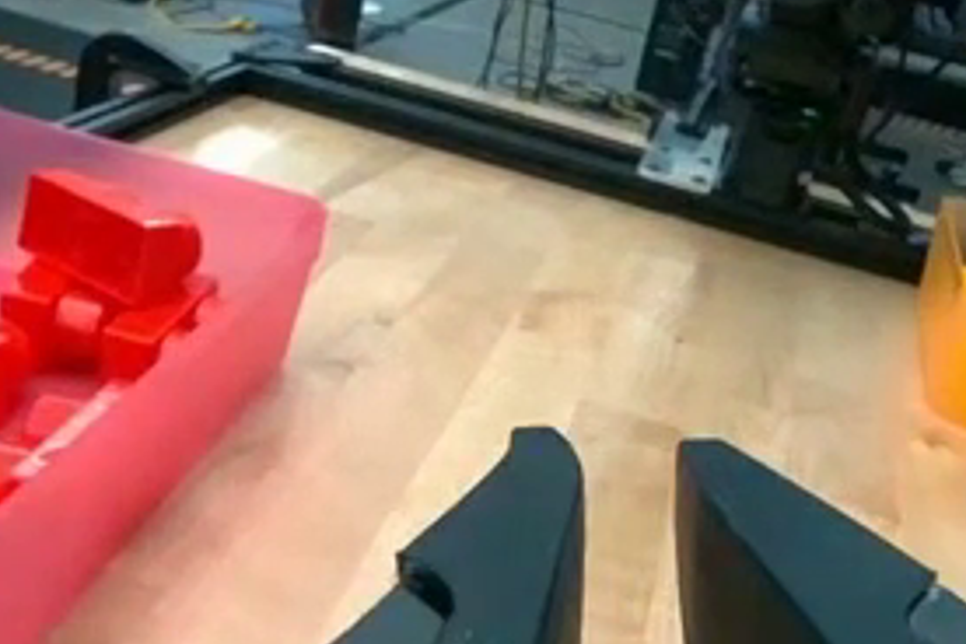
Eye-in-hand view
**For a two-finger grasp, how wide is the red block @ (131, 250)?**
That'd be about 0.039 m.

**How long do you think the red block @ (131, 250) is?**
It's 0.069 m long.

